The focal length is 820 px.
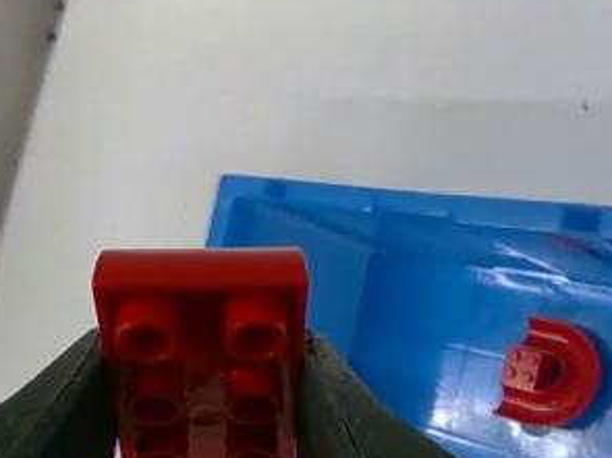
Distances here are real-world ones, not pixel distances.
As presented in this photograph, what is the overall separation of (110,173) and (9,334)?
16.8cm

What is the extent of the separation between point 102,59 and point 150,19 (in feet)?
0.199

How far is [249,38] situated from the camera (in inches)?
21.72

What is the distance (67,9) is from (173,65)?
6.99 inches

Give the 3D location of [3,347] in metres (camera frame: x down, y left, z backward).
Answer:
(0.099, 0.254, -0.662)

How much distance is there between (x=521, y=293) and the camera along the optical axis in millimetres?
389

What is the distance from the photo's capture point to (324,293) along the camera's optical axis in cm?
42.1

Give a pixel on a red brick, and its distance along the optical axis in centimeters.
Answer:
[200,409], 13.8 centimeters

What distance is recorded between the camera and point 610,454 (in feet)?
1.145

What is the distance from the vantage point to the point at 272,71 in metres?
0.531

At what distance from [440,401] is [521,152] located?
0.128m

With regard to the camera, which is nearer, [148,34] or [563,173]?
[563,173]

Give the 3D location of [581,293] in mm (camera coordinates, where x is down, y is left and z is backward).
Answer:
(29, -122, -372)

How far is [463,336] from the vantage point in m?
0.403

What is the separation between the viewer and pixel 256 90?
0.536m

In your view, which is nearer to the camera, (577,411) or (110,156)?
(577,411)

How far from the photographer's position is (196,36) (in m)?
0.589

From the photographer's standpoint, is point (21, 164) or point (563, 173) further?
point (21, 164)
